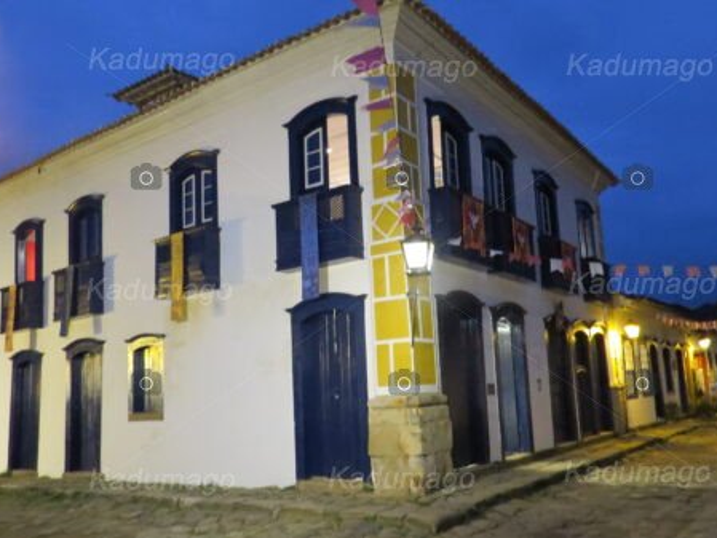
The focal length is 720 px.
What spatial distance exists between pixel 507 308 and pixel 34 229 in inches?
413

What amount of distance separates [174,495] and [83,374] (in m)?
4.84

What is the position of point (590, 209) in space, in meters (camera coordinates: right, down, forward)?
(6.07, -1.55, 18.47)

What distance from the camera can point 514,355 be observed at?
1328cm

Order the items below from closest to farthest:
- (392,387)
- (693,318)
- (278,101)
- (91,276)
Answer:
(392,387) < (278,101) < (91,276) < (693,318)

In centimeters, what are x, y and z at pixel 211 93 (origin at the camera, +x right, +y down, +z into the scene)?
(-252, -303, 1255)

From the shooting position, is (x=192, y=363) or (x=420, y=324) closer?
(x=420, y=324)

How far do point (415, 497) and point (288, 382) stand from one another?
9.22 feet

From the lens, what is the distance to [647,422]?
65.2ft

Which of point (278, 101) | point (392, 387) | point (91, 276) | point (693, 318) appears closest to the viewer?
point (392, 387)

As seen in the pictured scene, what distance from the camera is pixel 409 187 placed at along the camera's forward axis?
1031cm

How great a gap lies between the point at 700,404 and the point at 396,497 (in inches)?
733

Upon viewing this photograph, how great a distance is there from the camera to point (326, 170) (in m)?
11.1

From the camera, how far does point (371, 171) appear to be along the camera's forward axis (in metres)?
10.5

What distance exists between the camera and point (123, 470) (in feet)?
43.3

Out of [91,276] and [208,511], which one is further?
[91,276]

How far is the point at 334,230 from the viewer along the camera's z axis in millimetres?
10675

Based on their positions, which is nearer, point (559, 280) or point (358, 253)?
point (358, 253)

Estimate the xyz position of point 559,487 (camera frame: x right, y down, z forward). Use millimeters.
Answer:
(2974, 3235, 10439)

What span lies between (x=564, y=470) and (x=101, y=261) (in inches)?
374

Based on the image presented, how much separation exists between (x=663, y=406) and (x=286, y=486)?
1529cm

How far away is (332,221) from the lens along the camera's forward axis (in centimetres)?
1072

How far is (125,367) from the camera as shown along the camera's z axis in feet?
44.5
